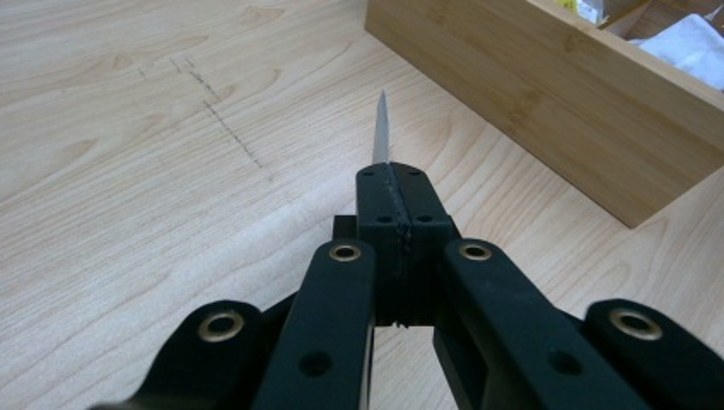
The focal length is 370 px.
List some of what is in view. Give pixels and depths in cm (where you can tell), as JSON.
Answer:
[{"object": "sachet", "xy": [381, 128]}, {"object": "box wall", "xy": [555, 93], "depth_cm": 20.0}]

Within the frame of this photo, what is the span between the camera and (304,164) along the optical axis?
203 mm

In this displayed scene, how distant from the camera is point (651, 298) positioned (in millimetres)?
183

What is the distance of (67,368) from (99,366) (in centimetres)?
1.1

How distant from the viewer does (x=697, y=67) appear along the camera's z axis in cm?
17.8

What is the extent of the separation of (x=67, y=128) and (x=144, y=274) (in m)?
0.103

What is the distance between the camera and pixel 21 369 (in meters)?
0.133

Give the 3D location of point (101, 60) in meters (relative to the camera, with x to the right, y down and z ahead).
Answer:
(-0.164, -0.091, 0.231)

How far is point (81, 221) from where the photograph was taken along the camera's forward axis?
0.551ft

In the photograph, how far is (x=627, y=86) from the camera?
172 millimetres

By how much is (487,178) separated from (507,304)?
0.162 meters

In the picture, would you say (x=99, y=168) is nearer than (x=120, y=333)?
No

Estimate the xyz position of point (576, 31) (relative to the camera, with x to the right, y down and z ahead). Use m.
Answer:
(0.104, -0.084, 0.178)

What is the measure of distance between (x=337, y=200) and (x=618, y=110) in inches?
5.75

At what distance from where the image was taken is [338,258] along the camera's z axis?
7.6cm

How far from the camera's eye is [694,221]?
216mm

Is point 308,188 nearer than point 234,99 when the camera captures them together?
Yes

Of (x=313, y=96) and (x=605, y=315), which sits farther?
(x=313, y=96)
